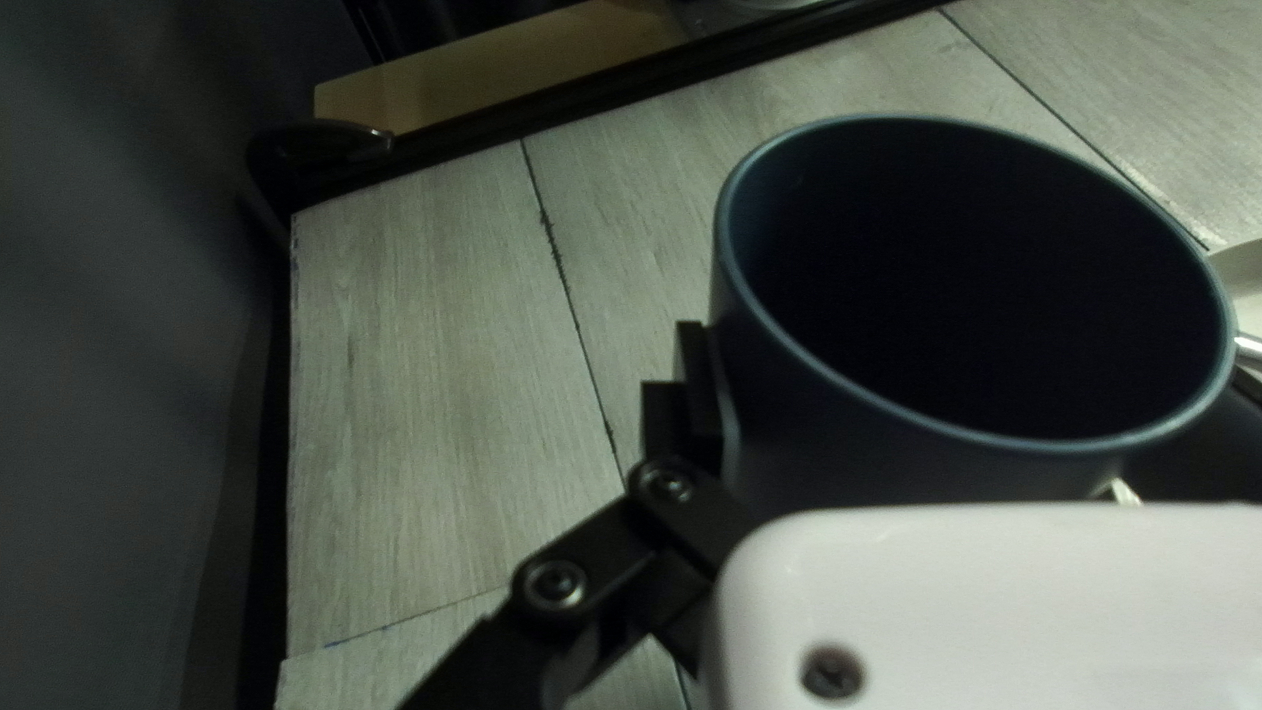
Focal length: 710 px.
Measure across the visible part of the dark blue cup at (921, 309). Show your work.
Actual size ≈ 8.8 cm
Endpoints: (712, 322), (1223, 292)
Apparent size = sqrt((1223 - 712)^2 + (322 - 292)^2) = 512 px
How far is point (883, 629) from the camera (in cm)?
6.8
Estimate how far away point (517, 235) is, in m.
0.441
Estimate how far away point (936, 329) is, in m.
0.176
